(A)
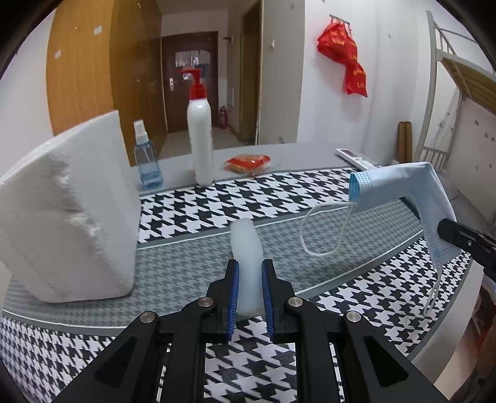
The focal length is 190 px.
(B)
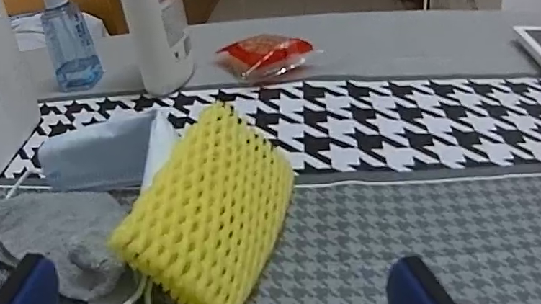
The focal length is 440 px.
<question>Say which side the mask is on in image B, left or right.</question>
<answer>left</answer>
